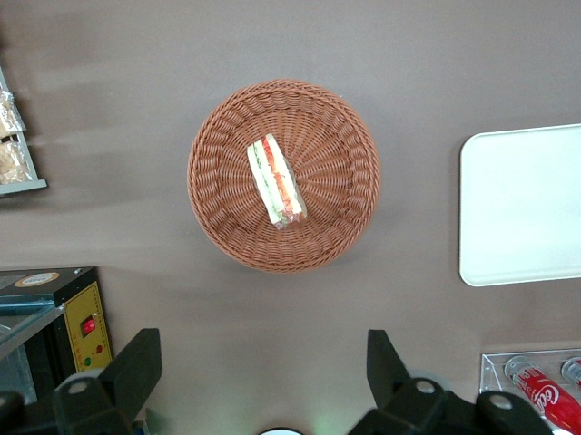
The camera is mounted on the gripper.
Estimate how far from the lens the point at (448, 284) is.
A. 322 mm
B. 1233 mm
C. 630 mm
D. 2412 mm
C

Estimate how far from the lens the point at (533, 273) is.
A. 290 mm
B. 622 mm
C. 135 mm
B

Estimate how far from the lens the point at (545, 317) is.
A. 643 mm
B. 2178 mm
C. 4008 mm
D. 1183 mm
A

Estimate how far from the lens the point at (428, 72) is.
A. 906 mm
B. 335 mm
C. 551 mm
C

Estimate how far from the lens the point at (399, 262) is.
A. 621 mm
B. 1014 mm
A

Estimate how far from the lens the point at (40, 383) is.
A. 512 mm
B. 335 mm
A

